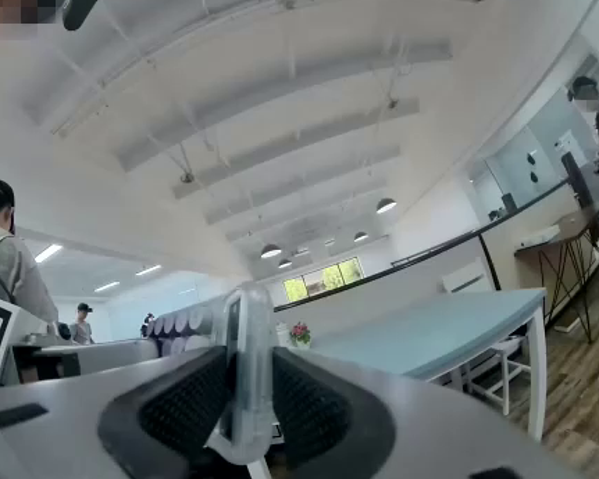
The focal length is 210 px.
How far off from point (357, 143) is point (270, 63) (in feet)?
9.54

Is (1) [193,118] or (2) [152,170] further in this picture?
(2) [152,170]

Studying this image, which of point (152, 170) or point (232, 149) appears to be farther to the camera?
point (232, 149)

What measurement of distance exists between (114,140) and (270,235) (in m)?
4.94

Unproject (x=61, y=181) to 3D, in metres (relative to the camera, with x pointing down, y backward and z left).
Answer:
(-0.694, -1.391, 2.618)

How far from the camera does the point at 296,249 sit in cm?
648.4

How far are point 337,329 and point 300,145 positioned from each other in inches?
135.57

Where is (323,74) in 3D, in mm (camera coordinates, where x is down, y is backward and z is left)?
(-2227, -2476, -412)

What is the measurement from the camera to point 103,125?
164.2 centimetres

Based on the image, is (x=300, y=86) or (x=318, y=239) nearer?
(x=300, y=86)

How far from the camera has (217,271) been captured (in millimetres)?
4656

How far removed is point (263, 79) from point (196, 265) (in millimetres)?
3476

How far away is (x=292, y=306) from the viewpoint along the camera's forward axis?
4.440ft

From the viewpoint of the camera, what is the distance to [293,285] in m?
6.32

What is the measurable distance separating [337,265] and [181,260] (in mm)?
4533

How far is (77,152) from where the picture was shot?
1623 millimetres

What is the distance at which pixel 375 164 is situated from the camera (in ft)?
17.06

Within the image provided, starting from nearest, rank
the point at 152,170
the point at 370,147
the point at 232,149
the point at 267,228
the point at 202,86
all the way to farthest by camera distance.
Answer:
the point at 202,86
the point at 152,170
the point at 232,149
the point at 370,147
the point at 267,228

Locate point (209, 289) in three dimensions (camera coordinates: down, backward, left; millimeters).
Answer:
(1287, -4886, 2248)

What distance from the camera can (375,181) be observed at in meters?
6.26

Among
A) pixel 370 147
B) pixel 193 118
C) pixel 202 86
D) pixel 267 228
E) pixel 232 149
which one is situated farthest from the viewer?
pixel 267 228

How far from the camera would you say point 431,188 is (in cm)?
486.5

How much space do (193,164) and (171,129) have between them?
37.64 inches
